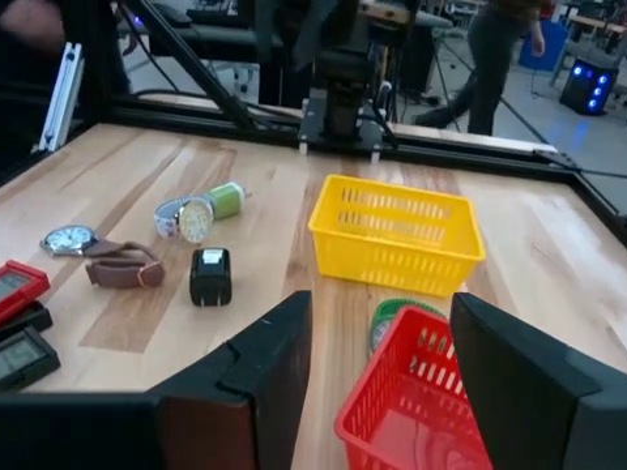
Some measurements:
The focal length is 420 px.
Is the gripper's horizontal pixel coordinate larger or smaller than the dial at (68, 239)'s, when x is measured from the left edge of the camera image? Larger.
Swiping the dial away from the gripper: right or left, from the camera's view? Left.
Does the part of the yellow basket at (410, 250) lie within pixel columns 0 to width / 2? No.
